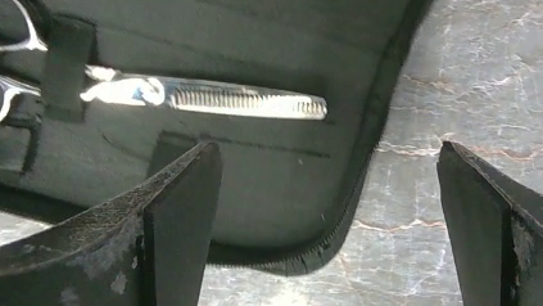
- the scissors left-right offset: 9.0 centimetres to the left
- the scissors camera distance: 20.6 centimetres
